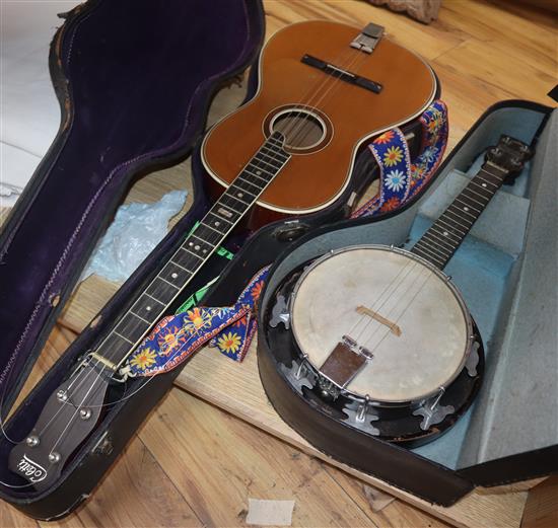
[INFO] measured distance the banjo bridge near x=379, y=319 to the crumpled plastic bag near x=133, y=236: 35.5 centimeters
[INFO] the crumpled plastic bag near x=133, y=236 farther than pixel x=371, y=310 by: 15.1 centimeters
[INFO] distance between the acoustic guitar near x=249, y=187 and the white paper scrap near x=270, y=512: 39.1 centimeters
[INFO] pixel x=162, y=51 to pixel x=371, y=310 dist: 45.8 centimeters
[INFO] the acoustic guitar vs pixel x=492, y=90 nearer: The acoustic guitar
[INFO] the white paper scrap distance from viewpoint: 102.9 centimeters
